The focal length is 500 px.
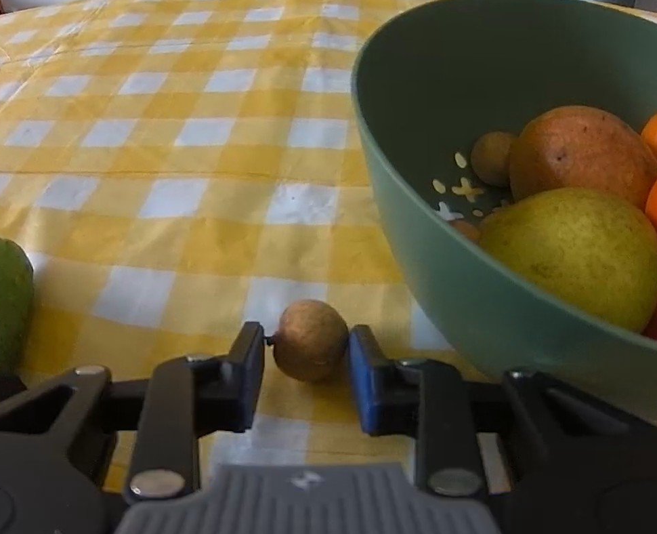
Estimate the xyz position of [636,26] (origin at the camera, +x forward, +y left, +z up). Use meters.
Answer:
(0.195, -0.153, 0.112)

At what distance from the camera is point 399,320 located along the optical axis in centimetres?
18.7

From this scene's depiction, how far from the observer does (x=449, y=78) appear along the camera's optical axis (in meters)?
0.21

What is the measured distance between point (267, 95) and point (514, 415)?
0.826 ft

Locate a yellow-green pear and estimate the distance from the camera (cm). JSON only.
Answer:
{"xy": [574, 255], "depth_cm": 12.7}

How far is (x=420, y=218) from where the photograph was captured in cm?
11.2

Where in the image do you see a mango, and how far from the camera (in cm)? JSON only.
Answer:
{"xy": [584, 157], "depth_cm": 16.5}

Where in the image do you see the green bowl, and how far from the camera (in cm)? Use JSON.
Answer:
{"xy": [425, 140], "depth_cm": 21.3}

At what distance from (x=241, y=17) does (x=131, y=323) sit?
0.29 metres

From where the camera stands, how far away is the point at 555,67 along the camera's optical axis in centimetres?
21.8

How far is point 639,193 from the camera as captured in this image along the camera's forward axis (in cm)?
15.9

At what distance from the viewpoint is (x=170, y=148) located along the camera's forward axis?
0.854 feet

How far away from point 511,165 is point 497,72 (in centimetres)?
5.4

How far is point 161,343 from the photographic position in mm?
183

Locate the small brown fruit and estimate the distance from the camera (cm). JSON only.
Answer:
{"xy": [311, 348], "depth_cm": 14.4}

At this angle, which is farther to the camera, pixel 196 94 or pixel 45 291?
pixel 196 94

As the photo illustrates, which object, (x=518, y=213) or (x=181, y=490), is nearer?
(x=181, y=490)

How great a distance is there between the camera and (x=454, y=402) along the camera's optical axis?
83mm

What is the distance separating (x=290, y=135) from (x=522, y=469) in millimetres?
221

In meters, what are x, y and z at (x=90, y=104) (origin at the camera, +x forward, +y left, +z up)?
(0.297, 0.157, 0.105)

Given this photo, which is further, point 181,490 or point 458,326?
point 458,326
